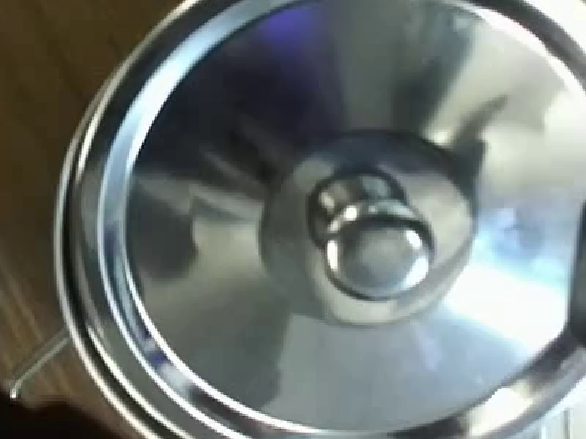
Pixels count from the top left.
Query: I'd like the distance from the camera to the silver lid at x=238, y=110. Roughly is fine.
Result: about 7 inches
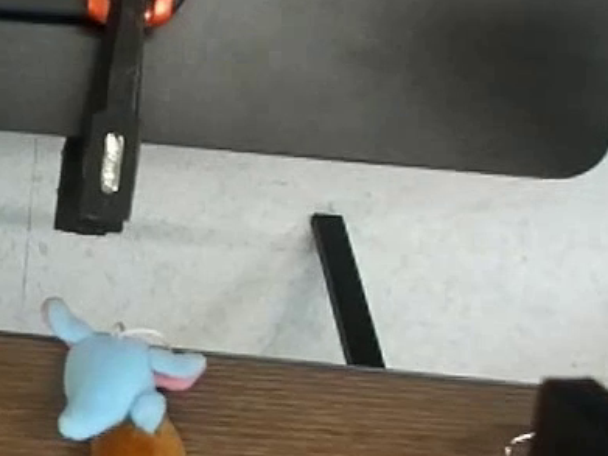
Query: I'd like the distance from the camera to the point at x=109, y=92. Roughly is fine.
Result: about 15 inches
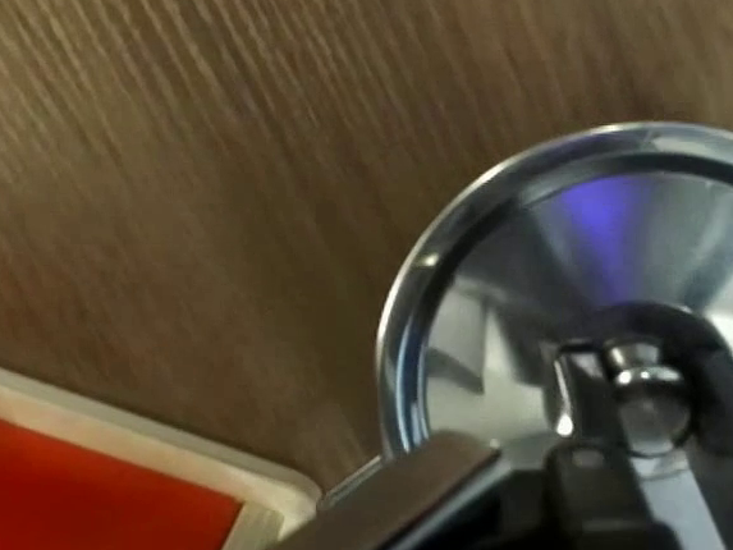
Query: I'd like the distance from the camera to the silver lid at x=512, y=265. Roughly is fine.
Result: about 7 inches
